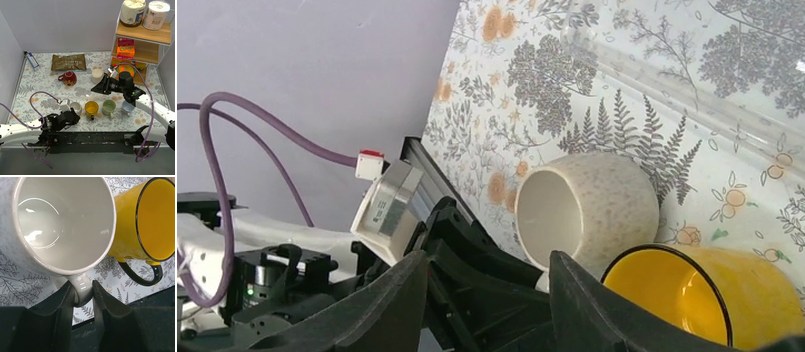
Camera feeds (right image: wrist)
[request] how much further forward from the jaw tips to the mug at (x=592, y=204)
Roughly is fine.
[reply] roughly 11 centimeters
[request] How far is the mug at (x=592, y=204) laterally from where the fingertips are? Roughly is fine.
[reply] right: 7 centimeters
